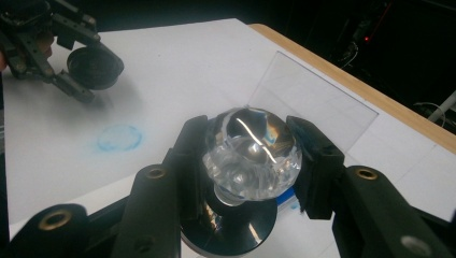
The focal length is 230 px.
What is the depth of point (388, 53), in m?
1.667
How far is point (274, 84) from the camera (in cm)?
29.8
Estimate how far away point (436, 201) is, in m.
0.268
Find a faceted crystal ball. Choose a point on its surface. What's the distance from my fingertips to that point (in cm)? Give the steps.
Where the fingertips would meet: at (245, 142), depth ≈ 11.2 cm
Faceted crystal ball: at (252, 158), depth ≈ 8.0 cm
Forward = object depth - fingertip depth = 8.0 - 11.2 = -3.2 cm
Right of the fingertips ≈ 0.0 cm
Down from the fingertips ≈ 0.4 cm
Total distance = √(forward² + right² + down²) = √((-3.2)² + 0.0² + 0.4²) = 3.2 cm
